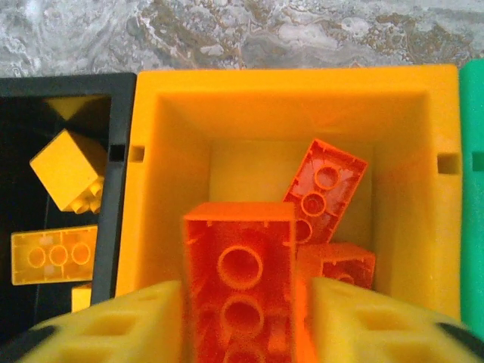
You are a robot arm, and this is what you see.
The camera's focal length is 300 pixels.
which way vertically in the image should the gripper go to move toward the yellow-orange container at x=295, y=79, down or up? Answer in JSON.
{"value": "up"}
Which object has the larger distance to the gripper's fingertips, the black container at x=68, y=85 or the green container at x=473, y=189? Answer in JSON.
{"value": "black container"}
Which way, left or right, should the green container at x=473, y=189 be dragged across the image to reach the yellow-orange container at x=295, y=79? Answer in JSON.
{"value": "left"}
